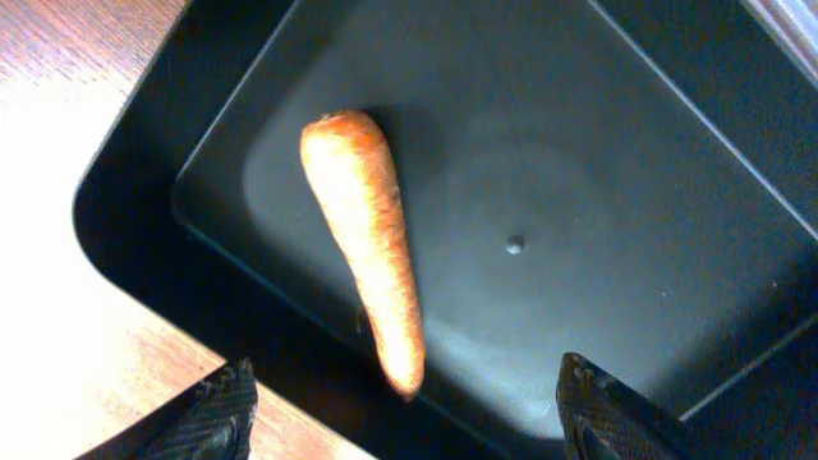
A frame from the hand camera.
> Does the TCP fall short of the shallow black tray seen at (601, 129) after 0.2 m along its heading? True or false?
false
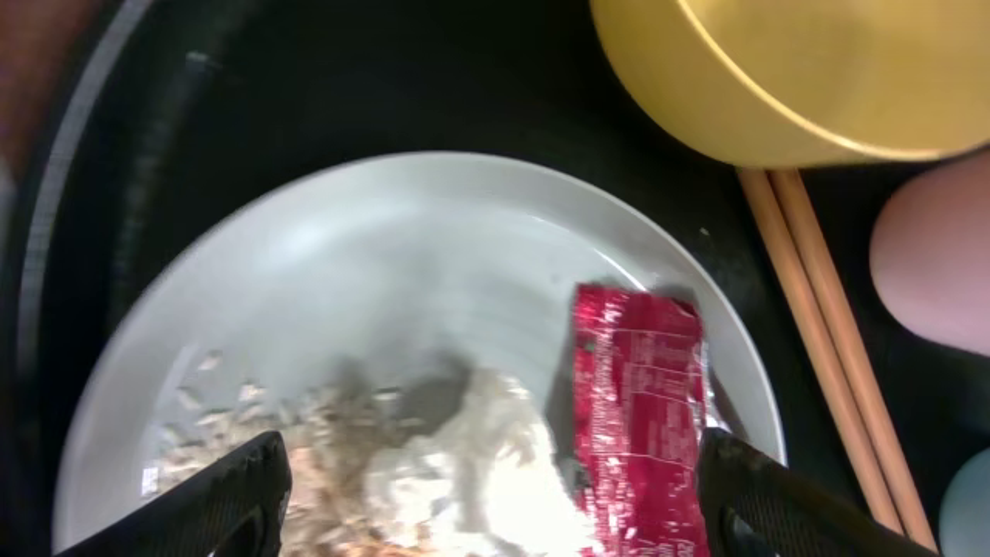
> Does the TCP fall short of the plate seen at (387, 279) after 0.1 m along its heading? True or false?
false
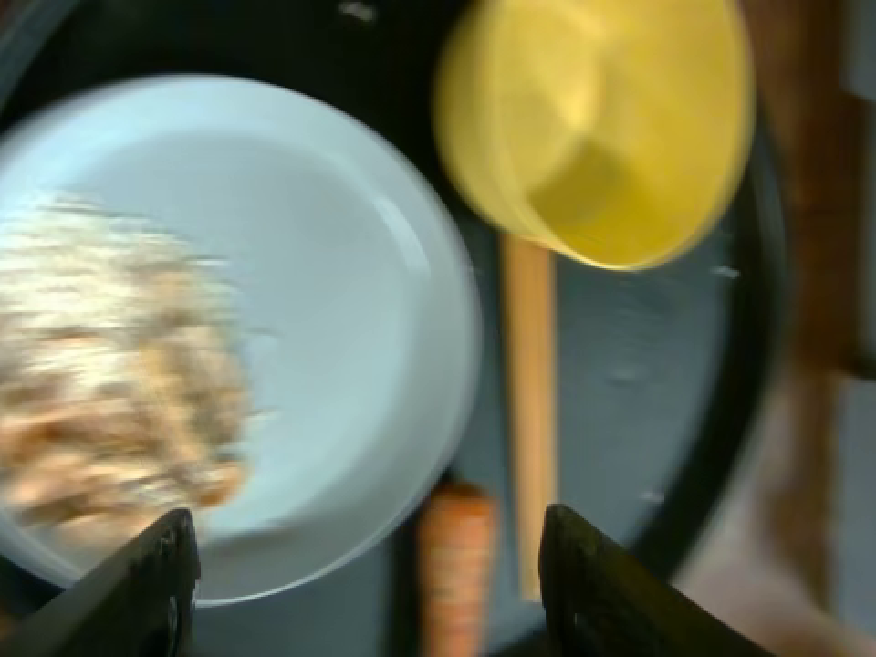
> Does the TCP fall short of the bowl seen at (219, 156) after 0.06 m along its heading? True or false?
true
